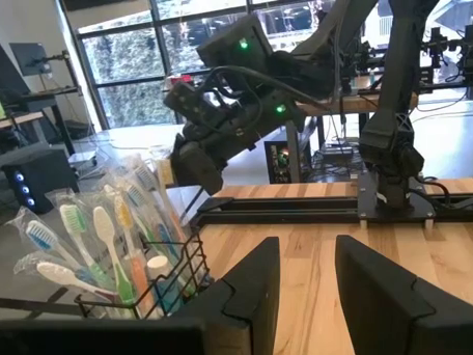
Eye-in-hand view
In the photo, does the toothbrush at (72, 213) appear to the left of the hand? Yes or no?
Yes
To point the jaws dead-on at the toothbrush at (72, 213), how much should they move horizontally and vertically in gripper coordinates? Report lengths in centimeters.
20.8 cm to the left and 7.3 cm down
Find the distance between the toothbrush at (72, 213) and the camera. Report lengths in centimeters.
Roughly 31.6 cm
